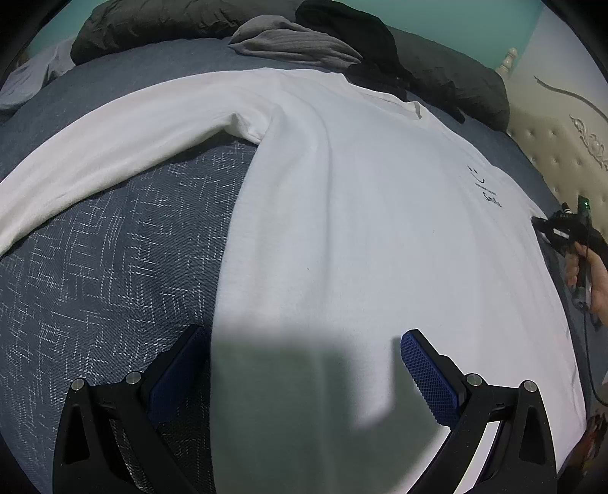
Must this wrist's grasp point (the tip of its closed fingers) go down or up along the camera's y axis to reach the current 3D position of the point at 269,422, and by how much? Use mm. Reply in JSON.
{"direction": "down", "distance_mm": 32}

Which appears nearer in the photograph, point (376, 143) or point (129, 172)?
point (129, 172)

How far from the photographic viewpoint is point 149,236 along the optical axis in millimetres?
105

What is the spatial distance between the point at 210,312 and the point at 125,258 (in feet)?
0.184

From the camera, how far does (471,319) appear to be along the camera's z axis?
0.130 meters

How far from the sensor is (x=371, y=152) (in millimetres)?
193

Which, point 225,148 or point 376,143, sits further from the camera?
point 376,143

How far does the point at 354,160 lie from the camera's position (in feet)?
0.582

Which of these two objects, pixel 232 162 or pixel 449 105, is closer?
pixel 232 162

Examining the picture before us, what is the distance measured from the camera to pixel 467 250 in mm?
165

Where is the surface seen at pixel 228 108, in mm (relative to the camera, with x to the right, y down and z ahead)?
(-66, -132, 166)

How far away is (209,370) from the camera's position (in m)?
0.088

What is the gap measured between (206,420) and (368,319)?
90 mm

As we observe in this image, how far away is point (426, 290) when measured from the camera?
13.2 centimetres

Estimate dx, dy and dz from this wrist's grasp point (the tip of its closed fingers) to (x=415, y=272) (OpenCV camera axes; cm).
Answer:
(7.0, -2.7, 0.6)

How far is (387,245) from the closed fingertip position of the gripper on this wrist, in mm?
70

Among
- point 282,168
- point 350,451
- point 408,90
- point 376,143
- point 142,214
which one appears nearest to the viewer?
point 350,451

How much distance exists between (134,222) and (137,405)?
0.325ft

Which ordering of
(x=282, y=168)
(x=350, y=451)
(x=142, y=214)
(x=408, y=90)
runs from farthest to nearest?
(x=408, y=90), (x=282, y=168), (x=142, y=214), (x=350, y=451)

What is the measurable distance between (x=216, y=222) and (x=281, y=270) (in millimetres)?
45

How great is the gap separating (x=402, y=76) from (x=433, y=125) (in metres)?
0.342

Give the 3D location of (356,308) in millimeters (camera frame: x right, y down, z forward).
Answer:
(26, 24, 115)

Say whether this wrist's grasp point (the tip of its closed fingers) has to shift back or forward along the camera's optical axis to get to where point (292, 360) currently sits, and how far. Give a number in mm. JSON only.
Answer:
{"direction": "back", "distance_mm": 36}

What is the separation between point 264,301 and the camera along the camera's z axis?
0.337 feet

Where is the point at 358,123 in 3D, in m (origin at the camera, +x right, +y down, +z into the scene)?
(0.058, -0.148, 0.219)

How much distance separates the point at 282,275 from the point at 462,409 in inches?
3.74

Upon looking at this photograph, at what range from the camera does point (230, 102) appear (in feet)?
0.574
